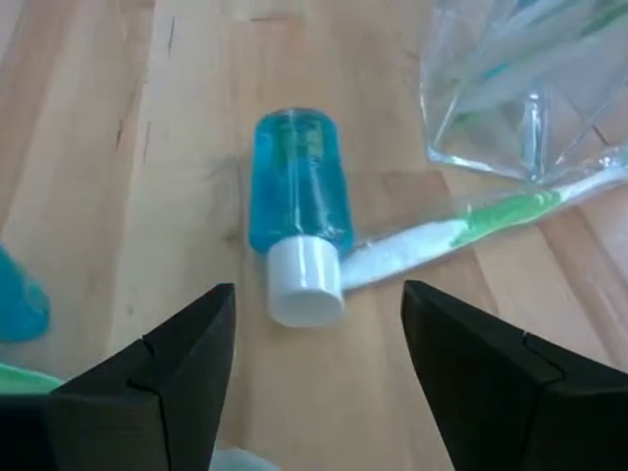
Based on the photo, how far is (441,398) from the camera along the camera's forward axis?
9.6 centimetres

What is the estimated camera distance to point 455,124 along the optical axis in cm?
20.8

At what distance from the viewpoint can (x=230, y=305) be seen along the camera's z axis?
9.7 cm

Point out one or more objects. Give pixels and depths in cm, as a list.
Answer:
- blue bottle (292, 183): 14.7 cm
- toothbrush (499, 215): 17.8 cm

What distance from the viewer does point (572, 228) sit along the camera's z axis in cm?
18.2

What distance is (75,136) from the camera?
0.599 feet

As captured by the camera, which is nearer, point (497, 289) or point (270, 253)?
point (270, 253)

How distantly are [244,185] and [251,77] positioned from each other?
7.3 centimetres

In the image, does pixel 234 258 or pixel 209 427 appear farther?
pixel 234 258

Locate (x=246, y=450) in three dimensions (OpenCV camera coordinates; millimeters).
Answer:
(-19, 61, 120)

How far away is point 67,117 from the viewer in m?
0.189

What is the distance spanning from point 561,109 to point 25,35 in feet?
0.947

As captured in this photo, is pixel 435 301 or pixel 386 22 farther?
pixel 386 22

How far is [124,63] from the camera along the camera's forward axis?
0.214m

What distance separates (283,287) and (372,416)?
0.160 feet

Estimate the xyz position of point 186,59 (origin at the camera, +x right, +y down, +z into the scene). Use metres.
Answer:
(-0.068, -0.093, 0.221)

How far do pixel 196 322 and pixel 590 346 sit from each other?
13.9 cm

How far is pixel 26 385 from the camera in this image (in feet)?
0.392
